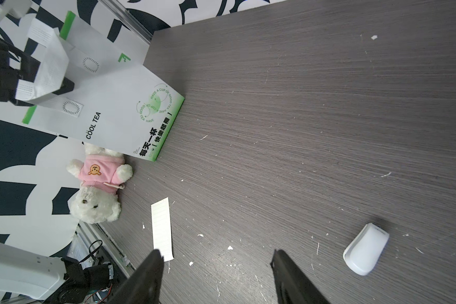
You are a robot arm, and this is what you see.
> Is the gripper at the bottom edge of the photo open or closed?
The gripper is open.
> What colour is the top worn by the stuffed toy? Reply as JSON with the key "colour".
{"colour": "pink"}
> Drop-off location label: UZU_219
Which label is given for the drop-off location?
UZU_219
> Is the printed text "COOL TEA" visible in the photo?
Yes, the words "COOL TEA" are visible.
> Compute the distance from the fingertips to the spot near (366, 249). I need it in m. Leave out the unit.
0.212
